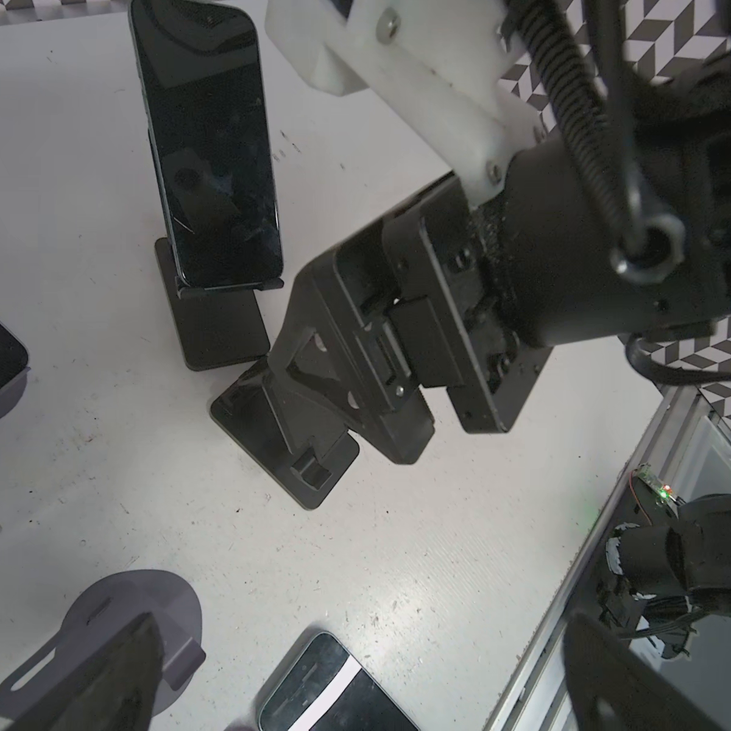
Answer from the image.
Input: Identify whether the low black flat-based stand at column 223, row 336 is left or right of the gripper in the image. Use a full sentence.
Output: To center on the low black flat-based stand at column 223, row 336, the arm must translate left.
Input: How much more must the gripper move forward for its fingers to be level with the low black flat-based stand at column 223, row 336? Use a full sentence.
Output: To be level with the low black flat-based stand at column 223, row 336, the gripper must still advance 26.8 cm.
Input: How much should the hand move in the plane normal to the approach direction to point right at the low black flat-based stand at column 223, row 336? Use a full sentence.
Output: In gripper coordinates, pointing the fingers straight at the low black flat-based stand at column 223, row 336 calls for a shift of 10.4 cm to the left and 3.0 cm down.
